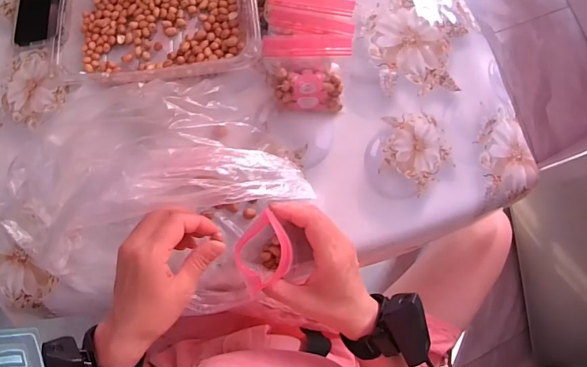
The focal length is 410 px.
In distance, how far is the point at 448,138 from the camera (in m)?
0.452

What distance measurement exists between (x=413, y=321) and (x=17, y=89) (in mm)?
511

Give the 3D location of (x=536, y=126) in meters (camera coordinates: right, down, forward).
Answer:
(0.726, -0.121, 1.061)

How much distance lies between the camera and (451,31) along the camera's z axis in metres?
0.473

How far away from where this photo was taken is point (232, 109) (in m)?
0.400

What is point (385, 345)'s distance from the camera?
36.4 centimetres

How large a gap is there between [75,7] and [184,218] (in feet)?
1.042

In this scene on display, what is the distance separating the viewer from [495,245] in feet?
1.719

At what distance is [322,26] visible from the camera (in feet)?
1.361

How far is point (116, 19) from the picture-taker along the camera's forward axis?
0.424 metres

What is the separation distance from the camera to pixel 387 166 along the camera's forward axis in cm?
44.2

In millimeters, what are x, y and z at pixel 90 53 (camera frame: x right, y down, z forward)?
(-232, -147, 416)

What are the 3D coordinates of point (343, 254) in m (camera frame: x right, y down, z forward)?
(0.046, 0.064, 0.365)

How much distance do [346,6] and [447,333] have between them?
440mm

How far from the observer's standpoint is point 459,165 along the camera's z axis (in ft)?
1.467

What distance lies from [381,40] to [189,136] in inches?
10.05
